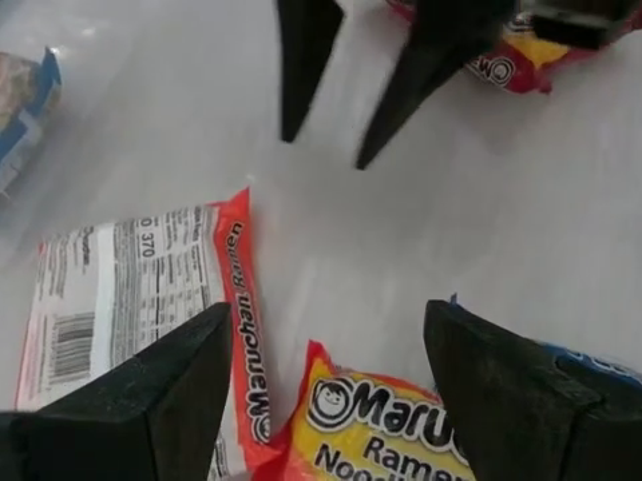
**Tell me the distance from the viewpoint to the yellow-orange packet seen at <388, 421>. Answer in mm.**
154 mm

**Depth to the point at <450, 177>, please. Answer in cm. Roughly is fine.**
25 cm

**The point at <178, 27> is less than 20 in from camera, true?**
Yes

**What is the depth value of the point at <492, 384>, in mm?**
76 mm

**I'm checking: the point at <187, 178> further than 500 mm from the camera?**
No

